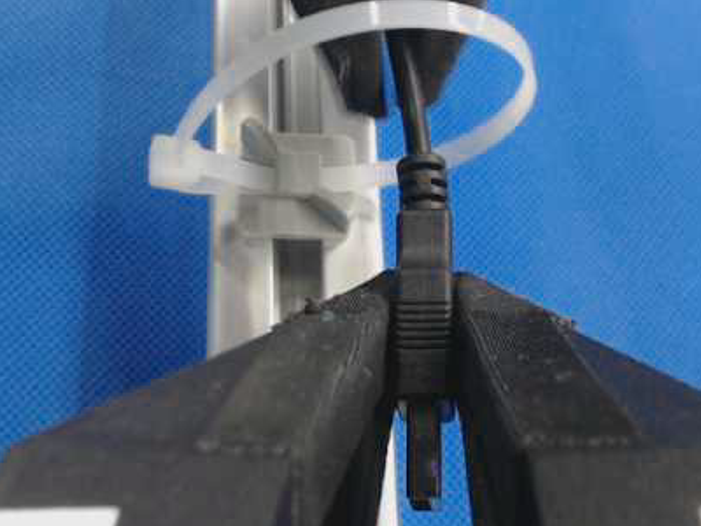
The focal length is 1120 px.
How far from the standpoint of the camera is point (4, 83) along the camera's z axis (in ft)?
0.741

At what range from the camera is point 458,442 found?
8.03 inches

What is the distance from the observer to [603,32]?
0.835ft

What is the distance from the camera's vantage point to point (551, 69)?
0.813ft

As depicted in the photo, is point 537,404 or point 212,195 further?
point 212,195

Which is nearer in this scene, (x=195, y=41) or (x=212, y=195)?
(x=212, y=195)

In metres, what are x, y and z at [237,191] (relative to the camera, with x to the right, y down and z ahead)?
(-0.018, -0.011, 0.181)

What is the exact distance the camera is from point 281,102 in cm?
20.0

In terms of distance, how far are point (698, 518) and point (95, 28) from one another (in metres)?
0.194

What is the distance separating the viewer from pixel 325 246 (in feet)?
0.606

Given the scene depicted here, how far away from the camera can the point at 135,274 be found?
0.211 meters

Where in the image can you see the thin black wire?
[416, 107]

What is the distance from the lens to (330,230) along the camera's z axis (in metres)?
0.182

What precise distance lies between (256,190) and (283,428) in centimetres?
10.2

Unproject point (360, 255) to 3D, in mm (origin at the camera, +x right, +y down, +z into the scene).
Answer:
(2, -1, 185)

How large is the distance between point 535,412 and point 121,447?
1.22 inches

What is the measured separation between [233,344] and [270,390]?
83mm

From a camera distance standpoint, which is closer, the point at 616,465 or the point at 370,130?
the point at 616,465
